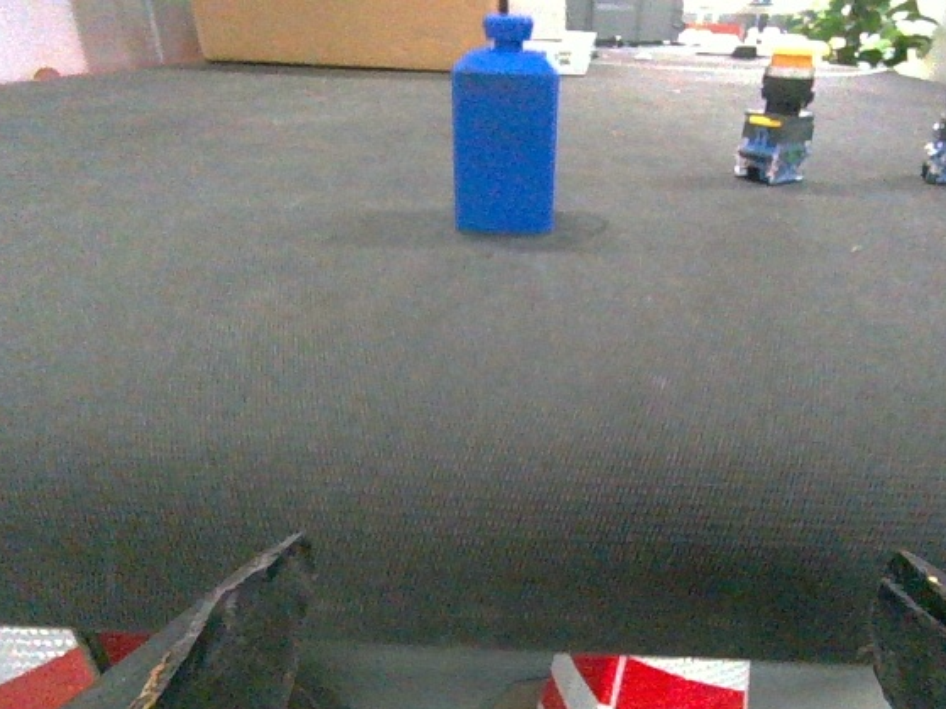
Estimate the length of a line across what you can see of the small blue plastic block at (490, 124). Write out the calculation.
Actual span ~ 4.5 cm
Edge pixels: (454, 124), (555, 124)
Span in the image = 555 - 454 = 101 px
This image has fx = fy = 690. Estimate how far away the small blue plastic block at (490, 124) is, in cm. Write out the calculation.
Depth = focal length * actual span / span in the image = 690 * 4.5 / 101 = 30.7 cm
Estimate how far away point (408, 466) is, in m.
0.190
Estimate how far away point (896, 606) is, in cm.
9.3
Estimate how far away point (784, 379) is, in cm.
22.6
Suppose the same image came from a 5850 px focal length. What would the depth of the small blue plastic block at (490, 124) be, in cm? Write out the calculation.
Depth = focal length * actual span / span in the image = 5850 * 4.5 / 101 = 260.6 cm
